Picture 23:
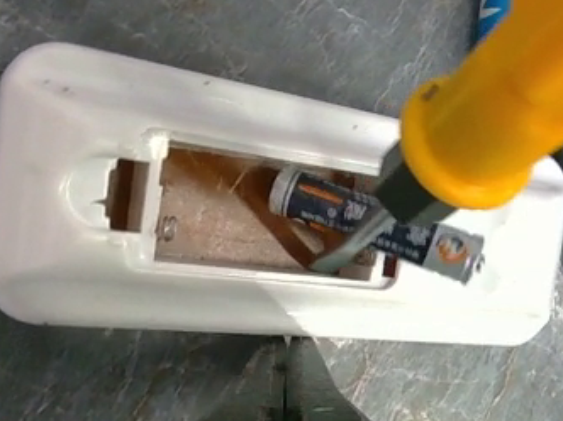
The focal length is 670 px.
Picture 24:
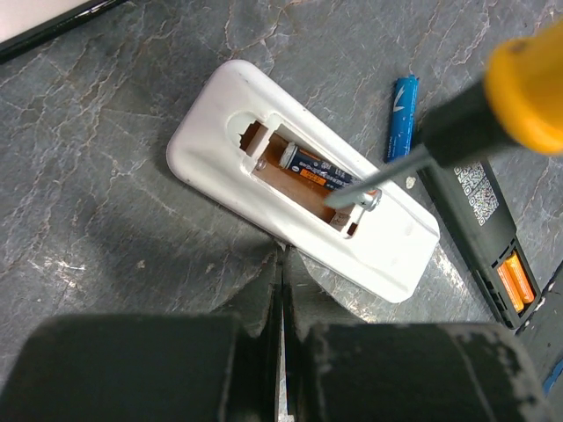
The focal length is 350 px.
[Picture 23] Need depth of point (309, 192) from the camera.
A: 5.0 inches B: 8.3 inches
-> A: 5.0 inches
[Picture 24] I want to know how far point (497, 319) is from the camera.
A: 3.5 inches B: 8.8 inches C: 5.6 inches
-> B: 8.8 inches
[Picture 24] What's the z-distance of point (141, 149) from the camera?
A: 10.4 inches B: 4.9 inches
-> B: 4.9 inches
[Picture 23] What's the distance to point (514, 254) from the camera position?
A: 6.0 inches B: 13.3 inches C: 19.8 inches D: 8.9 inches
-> A: 6.0 inches
